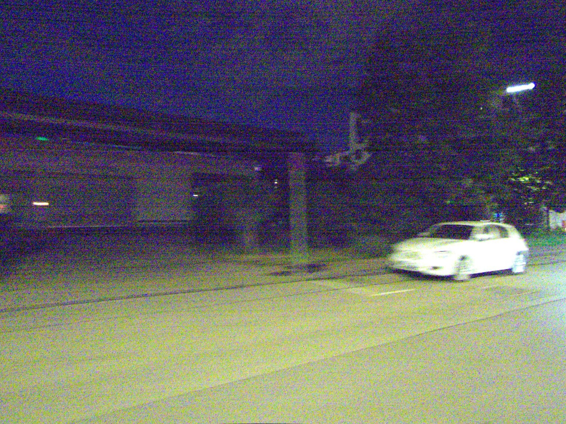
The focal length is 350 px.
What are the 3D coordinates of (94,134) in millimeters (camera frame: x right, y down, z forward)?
(-9553, -3766, 17234)

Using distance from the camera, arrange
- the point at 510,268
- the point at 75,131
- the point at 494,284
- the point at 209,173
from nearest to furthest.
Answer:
1. the point at 494,284
2. the point at 510,268
3. the point at 75,131
4. the point at 209,173

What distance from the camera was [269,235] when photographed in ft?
48.6

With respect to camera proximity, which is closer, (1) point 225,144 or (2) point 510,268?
(2) point 510,268

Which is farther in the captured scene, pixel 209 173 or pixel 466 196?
pixel 209 173

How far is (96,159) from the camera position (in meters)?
17.1

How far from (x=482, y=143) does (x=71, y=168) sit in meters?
18.4

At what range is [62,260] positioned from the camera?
28.5 feet

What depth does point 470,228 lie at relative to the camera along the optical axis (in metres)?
10.9

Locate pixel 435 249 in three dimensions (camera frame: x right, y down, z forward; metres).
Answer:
(3.59, 0.85, 8.43)

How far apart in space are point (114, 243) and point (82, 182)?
7258 mm

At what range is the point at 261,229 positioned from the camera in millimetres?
17599

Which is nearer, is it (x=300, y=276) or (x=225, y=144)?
(x=300, y=276)

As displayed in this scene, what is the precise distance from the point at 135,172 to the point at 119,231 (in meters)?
4.46

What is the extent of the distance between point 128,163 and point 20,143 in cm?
469

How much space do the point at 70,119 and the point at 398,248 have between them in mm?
12756

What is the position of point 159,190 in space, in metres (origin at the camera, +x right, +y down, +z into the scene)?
(-6.84, -1.12, 18.88)

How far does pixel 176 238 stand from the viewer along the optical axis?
13452 mm

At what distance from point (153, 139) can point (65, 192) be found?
4963 mm

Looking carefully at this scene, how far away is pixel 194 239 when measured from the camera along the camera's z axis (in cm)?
1292

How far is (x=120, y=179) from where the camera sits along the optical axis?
18161 millimetres

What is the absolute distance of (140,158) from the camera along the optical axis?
1831 centimetres

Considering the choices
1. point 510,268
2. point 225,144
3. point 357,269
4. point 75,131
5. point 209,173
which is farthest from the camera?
point 209,173
